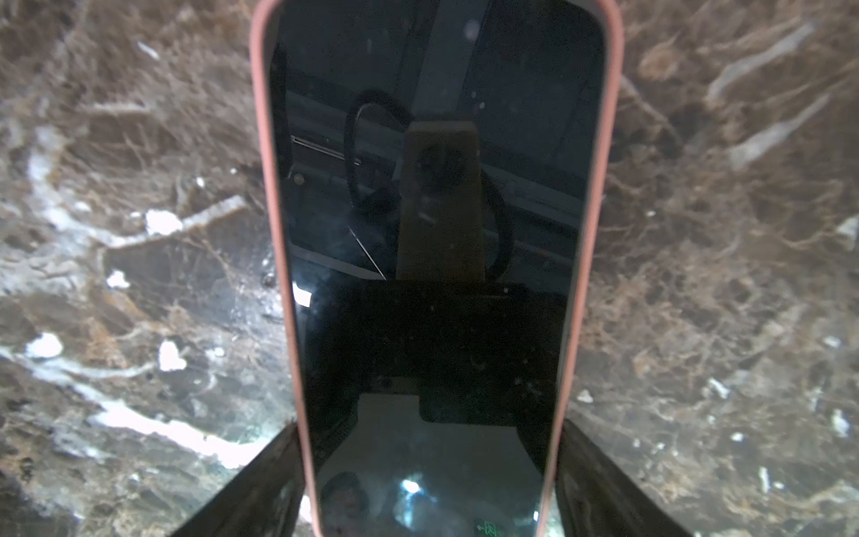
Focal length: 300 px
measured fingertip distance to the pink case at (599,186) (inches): 3
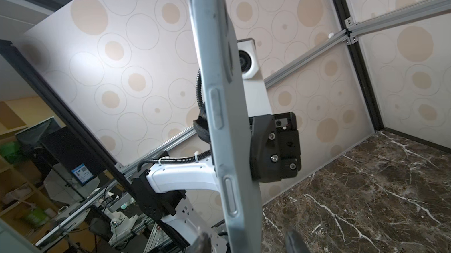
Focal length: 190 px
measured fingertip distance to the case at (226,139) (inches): 2
